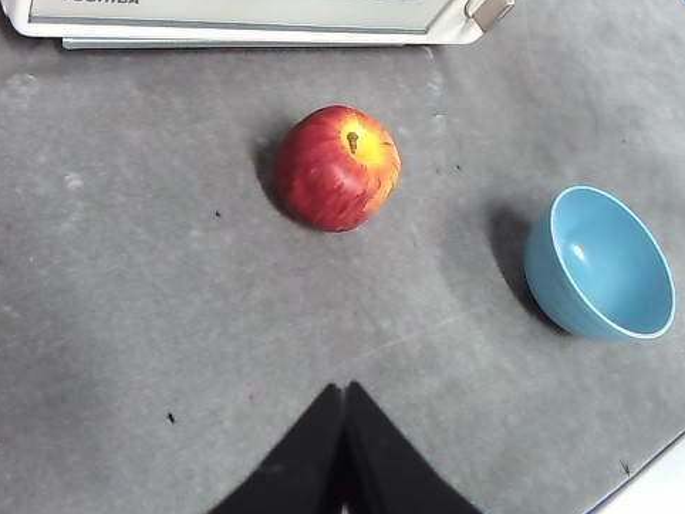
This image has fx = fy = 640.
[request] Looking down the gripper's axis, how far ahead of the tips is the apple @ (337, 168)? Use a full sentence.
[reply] Ignoring sideways offset, the apple @ (337, 168) is ahead of the fingertips along the gripper's pointing direction by 25.7 cm.
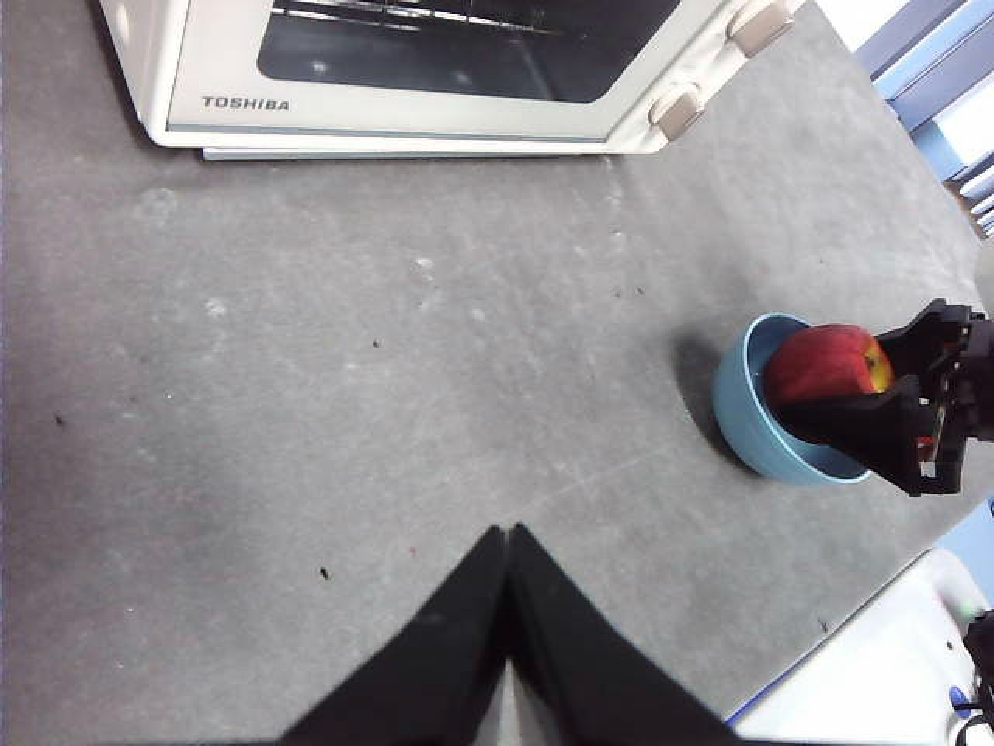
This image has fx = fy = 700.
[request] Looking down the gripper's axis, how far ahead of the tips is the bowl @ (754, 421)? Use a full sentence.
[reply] Ignoring sideways offset, the bowl @ (754, 421) is ahead of the fingertips along the gripper's pointing direction by 28.6 cm.
